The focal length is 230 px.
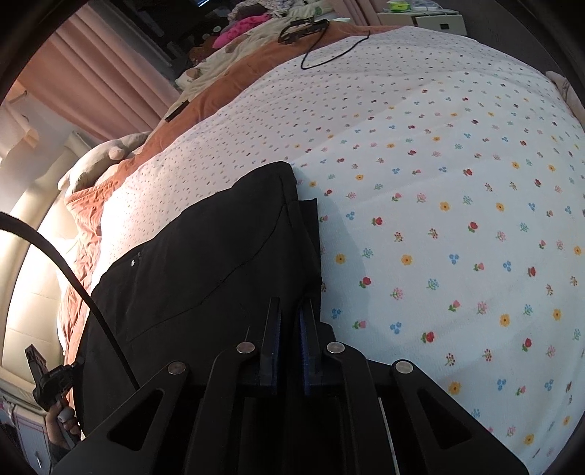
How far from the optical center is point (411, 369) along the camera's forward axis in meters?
0.062

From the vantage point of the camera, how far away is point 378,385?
0.061m

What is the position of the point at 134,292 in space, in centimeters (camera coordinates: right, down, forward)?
(-17.8, 5.2, 21.9)

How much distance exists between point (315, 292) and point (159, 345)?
0.142m

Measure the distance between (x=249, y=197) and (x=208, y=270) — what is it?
7.0 centimetres

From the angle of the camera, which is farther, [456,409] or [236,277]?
[236,277]

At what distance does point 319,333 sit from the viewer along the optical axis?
87 millimetres

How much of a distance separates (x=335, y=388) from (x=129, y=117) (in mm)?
1804

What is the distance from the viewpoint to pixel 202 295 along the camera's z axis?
168 millimetres

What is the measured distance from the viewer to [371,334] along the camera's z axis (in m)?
0.122

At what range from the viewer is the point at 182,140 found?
0.470 m

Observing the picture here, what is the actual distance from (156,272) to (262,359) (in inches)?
7.49

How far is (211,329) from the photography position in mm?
150

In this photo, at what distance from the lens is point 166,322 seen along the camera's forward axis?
17.3cm

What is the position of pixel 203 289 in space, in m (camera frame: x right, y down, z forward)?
(-0.067, 0.033, 0.169)

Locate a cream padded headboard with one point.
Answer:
[36,286]

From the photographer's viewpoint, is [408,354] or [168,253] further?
[168,253]

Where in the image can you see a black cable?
(329,60)

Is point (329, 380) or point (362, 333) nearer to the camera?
point (329, 380)
